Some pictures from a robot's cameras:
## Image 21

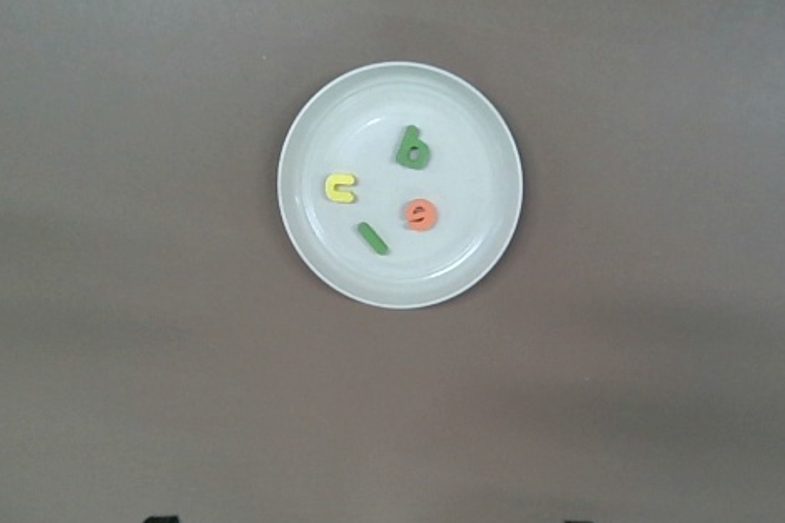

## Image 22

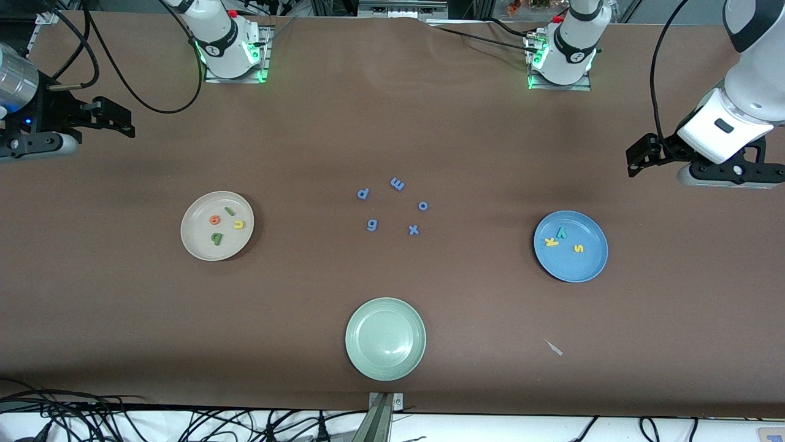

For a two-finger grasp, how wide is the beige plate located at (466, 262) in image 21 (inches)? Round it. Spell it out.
Eight inches.
